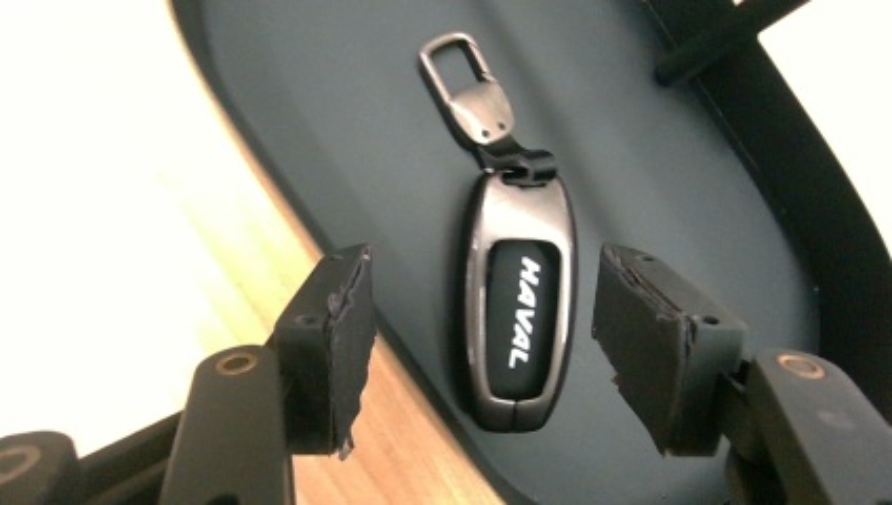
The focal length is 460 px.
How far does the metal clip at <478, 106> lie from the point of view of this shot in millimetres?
164
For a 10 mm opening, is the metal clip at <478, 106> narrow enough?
No.
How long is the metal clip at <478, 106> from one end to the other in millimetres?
43
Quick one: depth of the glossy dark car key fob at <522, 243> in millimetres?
149
